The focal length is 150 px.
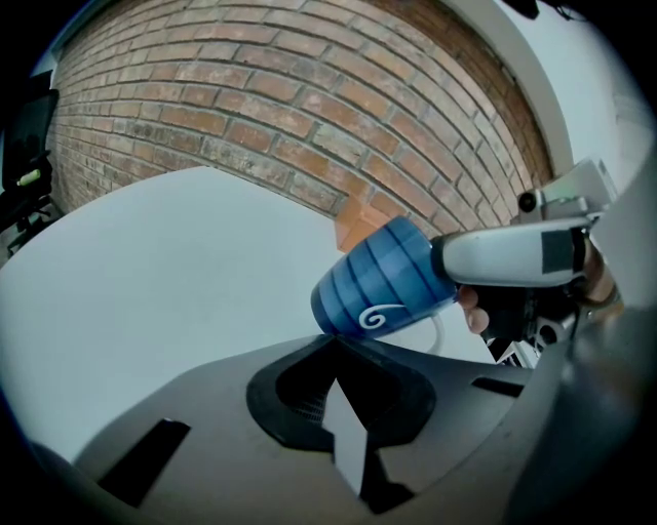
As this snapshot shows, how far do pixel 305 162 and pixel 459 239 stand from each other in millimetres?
330

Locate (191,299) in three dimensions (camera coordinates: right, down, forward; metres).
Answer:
(-0.103, 0.029, 0.090)

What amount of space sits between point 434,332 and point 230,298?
0.284 meters

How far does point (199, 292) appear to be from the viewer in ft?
0.319

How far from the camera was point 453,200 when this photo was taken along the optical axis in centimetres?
34.2

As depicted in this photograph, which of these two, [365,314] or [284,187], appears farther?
[284,187]

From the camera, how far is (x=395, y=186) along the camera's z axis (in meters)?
0.327

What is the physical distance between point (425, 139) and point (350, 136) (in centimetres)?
17.3

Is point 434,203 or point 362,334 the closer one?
point 362,334

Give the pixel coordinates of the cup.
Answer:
(380, 283)

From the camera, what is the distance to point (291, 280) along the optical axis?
0.159 m

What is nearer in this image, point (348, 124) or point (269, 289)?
point (269, 289)

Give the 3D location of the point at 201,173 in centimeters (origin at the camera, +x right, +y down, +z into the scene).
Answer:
(-25.9, -17.5, 23.2)

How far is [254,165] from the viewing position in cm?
28.9

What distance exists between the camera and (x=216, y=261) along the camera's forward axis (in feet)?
0.411

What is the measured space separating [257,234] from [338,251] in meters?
0.130

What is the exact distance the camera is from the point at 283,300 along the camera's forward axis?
135 millimetres

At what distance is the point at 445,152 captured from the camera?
10.78 inches
